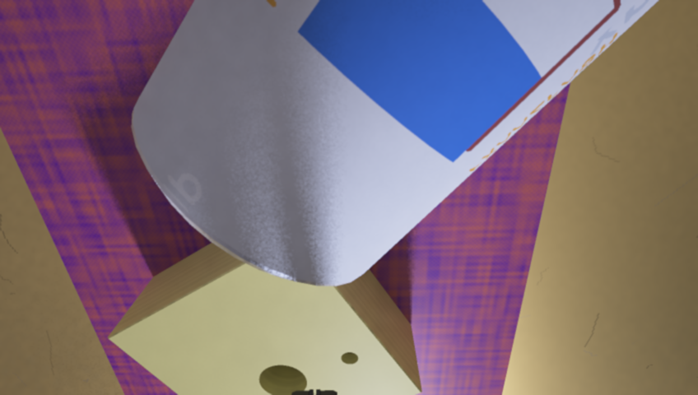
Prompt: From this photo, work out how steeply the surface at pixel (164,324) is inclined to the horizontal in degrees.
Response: ~0 degrees.

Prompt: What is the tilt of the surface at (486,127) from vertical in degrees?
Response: ~53 degrees.

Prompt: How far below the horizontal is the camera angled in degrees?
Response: ~63 degrees.

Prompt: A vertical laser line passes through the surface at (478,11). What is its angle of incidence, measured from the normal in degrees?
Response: ~8 degrees.

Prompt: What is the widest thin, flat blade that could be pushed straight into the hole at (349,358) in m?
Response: ~0.006 m.

